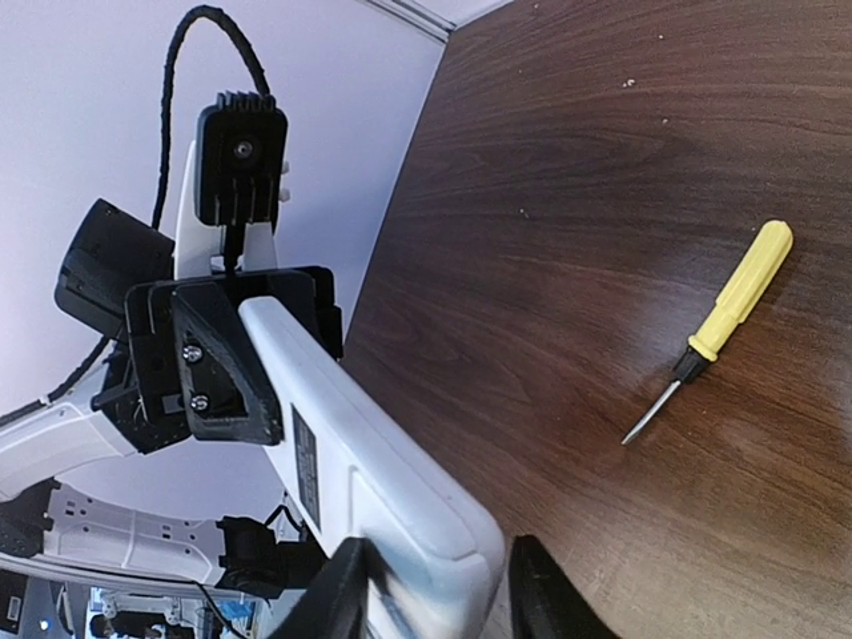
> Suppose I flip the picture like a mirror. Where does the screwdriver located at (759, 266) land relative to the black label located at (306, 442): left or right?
left
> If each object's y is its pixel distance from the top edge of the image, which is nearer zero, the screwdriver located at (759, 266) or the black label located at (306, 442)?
the screwdriver
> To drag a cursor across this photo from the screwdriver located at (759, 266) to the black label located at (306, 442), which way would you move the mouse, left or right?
left
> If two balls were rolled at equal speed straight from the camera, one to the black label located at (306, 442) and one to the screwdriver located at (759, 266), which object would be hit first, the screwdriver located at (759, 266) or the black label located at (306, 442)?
the black label
